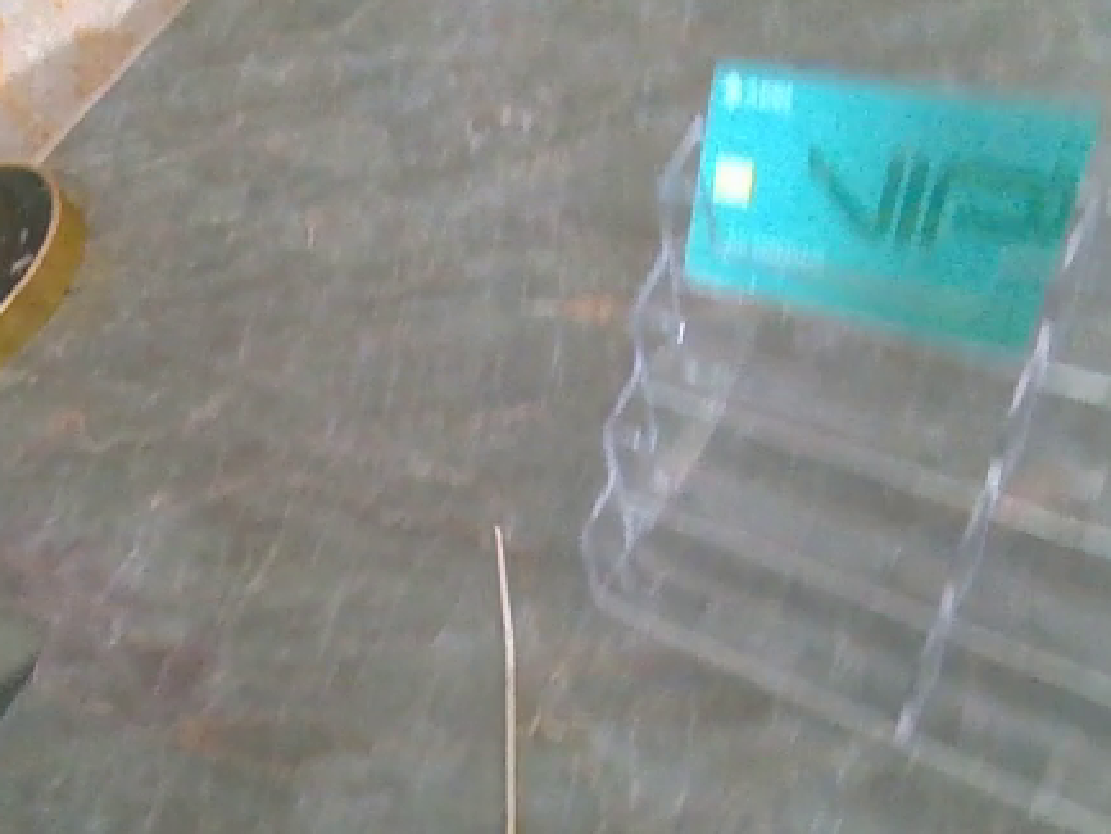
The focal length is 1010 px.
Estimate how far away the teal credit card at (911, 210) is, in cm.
24.3
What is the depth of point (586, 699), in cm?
30.0
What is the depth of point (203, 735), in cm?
33.6
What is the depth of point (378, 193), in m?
0.457
